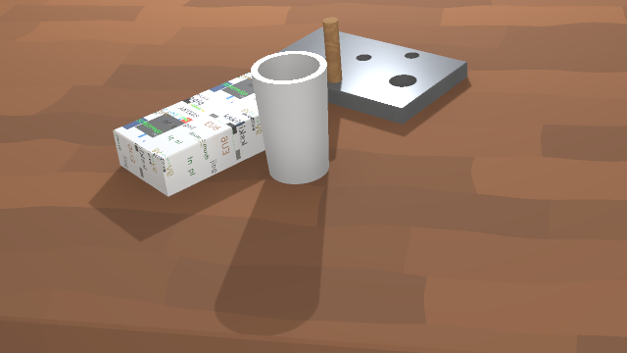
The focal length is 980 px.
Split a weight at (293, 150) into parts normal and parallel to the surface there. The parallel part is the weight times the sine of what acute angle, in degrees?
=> 87°
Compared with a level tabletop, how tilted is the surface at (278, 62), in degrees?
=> 87°
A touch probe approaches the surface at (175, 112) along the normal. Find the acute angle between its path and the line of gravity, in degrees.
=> 0°
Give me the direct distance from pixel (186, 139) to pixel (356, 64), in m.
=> 0.183 meters
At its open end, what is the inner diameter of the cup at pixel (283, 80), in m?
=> 0.041 meters
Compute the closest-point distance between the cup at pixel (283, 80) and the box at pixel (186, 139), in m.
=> 0.015 meters
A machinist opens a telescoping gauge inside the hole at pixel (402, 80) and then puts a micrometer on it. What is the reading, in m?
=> 0.022 meters
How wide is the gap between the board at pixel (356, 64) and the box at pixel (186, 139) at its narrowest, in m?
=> 0.034 meters
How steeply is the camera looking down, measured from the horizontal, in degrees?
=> 31°
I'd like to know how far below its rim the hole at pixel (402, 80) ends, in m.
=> 0.007 meters
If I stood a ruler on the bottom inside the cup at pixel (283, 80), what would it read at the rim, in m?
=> 0.069 meters
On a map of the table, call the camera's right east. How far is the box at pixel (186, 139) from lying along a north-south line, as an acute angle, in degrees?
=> 52°
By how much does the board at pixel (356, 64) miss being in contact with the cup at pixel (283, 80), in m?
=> 0.068 meters
